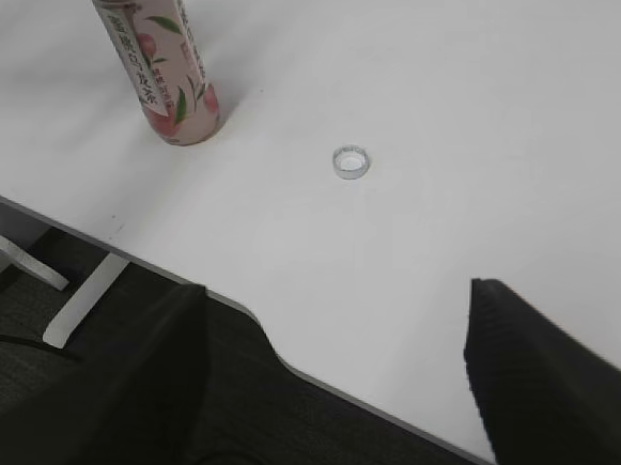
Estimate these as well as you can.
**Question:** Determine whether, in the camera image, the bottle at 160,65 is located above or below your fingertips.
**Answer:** above

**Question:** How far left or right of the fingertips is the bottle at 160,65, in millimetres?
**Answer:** left: 126 millimetres

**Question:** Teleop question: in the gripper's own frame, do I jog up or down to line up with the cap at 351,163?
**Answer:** down

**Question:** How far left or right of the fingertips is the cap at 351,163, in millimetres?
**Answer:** right: 15 millimetres

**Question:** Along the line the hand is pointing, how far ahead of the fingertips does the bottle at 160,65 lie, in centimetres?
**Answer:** approx. 30.2 centimetres

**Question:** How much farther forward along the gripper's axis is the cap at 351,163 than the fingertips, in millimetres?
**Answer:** approx. 319 millimetres

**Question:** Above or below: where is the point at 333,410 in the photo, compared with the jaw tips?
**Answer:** below

